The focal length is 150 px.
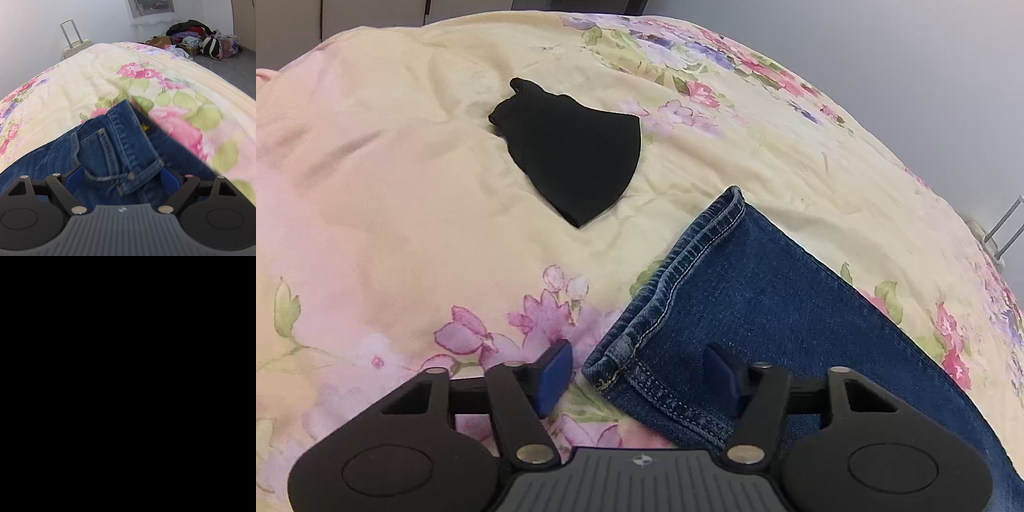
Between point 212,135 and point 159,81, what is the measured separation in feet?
0.510

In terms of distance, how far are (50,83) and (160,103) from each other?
478 millimetres

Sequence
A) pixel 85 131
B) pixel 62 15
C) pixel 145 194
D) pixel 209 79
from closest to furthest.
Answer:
pixel 145 194 → pixel 85 131 → pixel 209 79 → pixel 62 15

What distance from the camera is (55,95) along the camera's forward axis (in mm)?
418

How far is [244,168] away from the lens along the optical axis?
0.420ft

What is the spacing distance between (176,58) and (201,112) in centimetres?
38.1

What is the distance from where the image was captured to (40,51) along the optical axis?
4.652 feet

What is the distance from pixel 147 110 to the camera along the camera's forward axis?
0.794 feet

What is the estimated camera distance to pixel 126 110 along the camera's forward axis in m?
0.242

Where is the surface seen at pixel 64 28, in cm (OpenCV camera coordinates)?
(-73.0, -117.6, 132.2)

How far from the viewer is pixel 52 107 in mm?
370

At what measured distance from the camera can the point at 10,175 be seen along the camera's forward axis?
8.51 inches

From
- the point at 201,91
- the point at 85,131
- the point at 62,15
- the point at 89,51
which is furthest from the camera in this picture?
the point at 62,15

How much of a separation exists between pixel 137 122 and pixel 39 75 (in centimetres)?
77.8

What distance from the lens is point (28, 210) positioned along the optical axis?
0.046 m

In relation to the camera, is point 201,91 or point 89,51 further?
point 89,51

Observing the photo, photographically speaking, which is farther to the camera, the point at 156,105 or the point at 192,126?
the point at 156,105

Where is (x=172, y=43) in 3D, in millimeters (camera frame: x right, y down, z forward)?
(678, -1283, 1899)

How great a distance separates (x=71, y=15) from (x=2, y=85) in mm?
1272

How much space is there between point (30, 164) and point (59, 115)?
0.148 m

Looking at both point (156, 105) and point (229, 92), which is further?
point (229, 92)

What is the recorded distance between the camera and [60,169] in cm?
19.2

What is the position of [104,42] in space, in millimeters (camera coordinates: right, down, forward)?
(-311, -1159, 1730)
